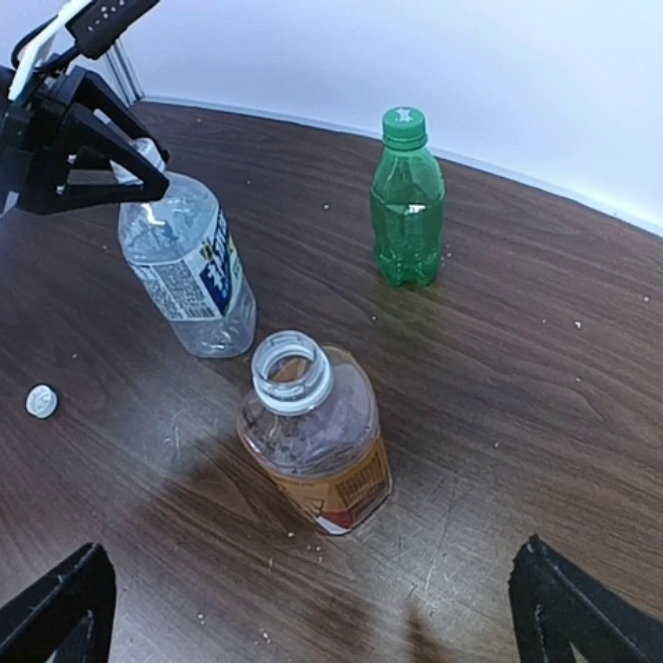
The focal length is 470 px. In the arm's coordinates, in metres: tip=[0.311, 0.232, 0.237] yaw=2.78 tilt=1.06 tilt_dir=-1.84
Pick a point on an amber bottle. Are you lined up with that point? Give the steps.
Amber bottle: pixel (314, 442)
Going straight down, the gripper lands at: (373, 609)
Offset right in the picture ~ -0.012 m
Offset up in the picture ~ 0.065 m
Picture right, in the arm's axes = (cos(yaw), sin(yaw)) = (cos(2.78), sin(2.78)) = (-0.935, 0.354)
Picture up, in the arm's axes = (-sin(yaw), cos(yaw)) = (-0.354, -0.935)
Move = offset right * picture right + offset up * picture up = -0.012 * (-0.935, 0.354) + 0.065 * (-0.354, -0.935) = (-0.012, -0.065) m
Target = tip + move = (0.311, 0.232) + (-0.012, -0.065) = (0.299, 0.167) m
Distance to move = sqrt((-0.012)**2 + (-0.065)**2) = 0.066 m
Lined up (within 0.02 m)? 0.066 >= 0.02, so no
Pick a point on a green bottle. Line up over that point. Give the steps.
Green bottle: pixel (408, 214)
Going straight down, the gripper lands at: (373, 609)
Offset right in the picture ~ 0.053 m
Offset up in the picture ~ 0.255 m
Picture right, in the arm's axes = (cos(yaw), sin(yaw)) = (cos(2.78), sin(2.78)) = (-0.935, 0.354)
Picture up, in the arm's axes = (-sin(yaw), cos(yaw)) = (-0.354, -0.935)
Move = offset right * picture right + offset up * picture up = 0.053 * (-0.935, 0.354) + 0.255 * (-0.354, -0.935) = (-0.140, -0.220) m
Target = tip + move = (0.311, 0.232) + (-0.140, -0.220) = (0.171, 0.012) m
Distance to move = sqrt((-0.140)**2 + (-0.220)**2) = 0.261 m
Lined up already (within 0.02 m)? 0.261 >= 0.02, so no
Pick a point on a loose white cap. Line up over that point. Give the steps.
Loose white cap: pixel (40, 401)
Going straight down, the gripper lands at: (373, 609)
Offset right in the picture ~ -0.305 m
Offset up in the picture ~ 0.176 m
Picture right, in the arm's axes = (cos(yaw), sin(yaw)) = (cos(2.78), sin(2.78)) = (-0.935, 0.354)
Picture up, in the arm's axes = (-sin(yaw), cos(yaw)) = (-0.354, -0.935)
Move = offset right * picture right + offset up * picture up = -0.305 * (-0.935, 0.354) + 0.176 * (-0.354, -0.935) = (0.223, -0.273) m
Target = tip + move = (0.311, 0.232) + (0.223, -0.273) = (0.534, -0.041) m
Distance to move = sqrt(0.223**2 + (-0.273)**2) = 0.353 m
Lined up already (within 0.02 m)? 0.353 >= 0.02, so no
